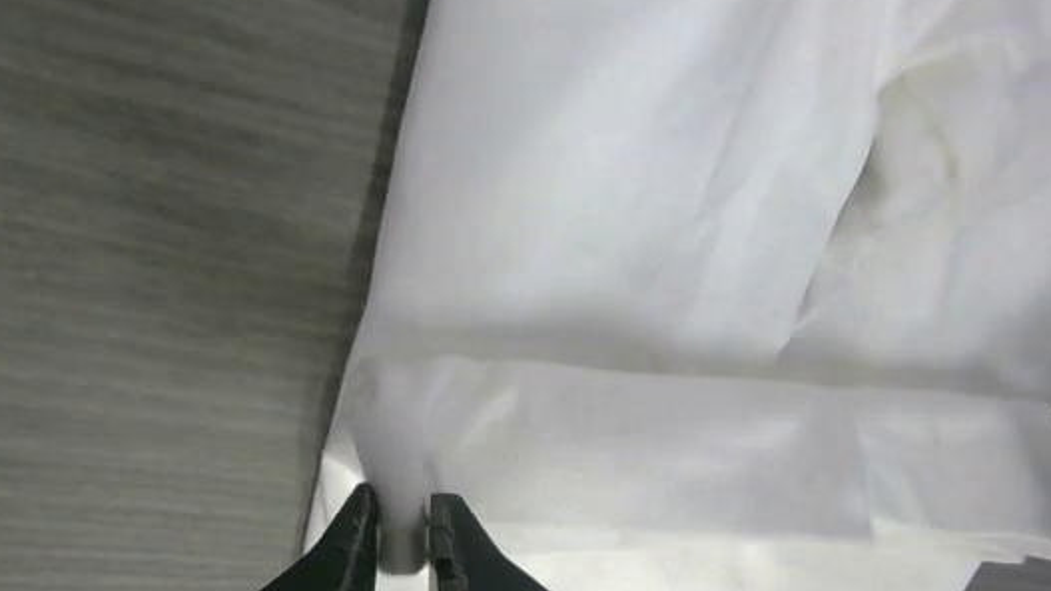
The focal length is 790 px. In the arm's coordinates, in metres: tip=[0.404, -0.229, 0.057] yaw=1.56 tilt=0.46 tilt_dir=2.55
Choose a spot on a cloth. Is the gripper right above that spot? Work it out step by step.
Cloth: at (712, 312)
Where the gripper would land: (397, 480)
Error right in the image: about 0.081 m
Error up in the image: about 0.020 m
Image right, in the arm's axes = (cos(yaw), sin(yaw)) = (cos(1.56), sin(1.56)) = (0.011, 1.000)
Image up, in the arm's axes = (-sin(yaw), cos(yaw)) = (-1.000, 0.011)
Move = error right * image right + error up * image up = 0.081 * (0.011, 1.000) + 0.020 * (-1.000, 0.011) = (-0.019, 0.081) m
New position = tip + move = (0.404, -0.229) + (-0.019, 0.081) = (0.385, -0.148) m
Distance to move = sqrt((-0.019)^2 + 0.081^2) = 0.083 m
Lined up (within 0.02 m)? 0.083 >= 0.02, so no
